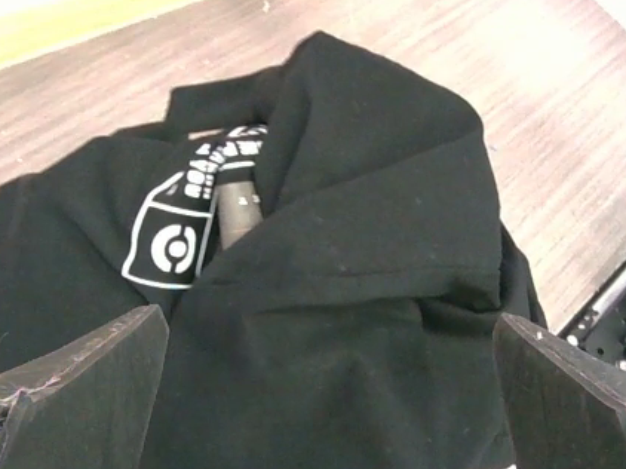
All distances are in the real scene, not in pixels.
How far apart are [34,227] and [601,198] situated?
1.592 ft

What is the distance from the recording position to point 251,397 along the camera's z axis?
209mm

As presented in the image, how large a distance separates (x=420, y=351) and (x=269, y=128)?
11.0 centimetres

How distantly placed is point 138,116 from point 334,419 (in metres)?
0.35

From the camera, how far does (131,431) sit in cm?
12.6

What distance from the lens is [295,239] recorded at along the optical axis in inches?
8.37

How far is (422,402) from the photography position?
225 mm

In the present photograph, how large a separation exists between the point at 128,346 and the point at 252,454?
10.6 centimetres

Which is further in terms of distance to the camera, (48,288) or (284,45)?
(284,45)

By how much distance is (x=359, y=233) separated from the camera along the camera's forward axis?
214 mm

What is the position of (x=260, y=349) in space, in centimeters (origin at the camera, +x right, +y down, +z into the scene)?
(-1.9, 4.1, 20.8)

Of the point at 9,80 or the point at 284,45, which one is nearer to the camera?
the point at 9,80

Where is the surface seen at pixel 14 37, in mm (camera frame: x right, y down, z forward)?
(-230, -151, 460)

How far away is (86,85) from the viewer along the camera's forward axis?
1.590 ft

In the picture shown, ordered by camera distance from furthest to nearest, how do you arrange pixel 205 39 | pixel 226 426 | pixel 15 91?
1. pixel 205 39
2. pixel 15 91
3. pixel 226 426

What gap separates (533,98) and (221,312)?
1.520 ft

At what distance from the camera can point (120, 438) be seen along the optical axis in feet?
0.39

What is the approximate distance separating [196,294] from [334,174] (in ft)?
0.23

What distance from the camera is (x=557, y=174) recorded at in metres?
0.54

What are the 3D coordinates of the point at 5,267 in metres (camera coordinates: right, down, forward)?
(-0.133, 0.015, 0.256)

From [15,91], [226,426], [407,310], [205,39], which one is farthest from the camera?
[205,39]

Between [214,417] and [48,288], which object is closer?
[214,417]

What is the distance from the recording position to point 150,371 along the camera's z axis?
0.14 m
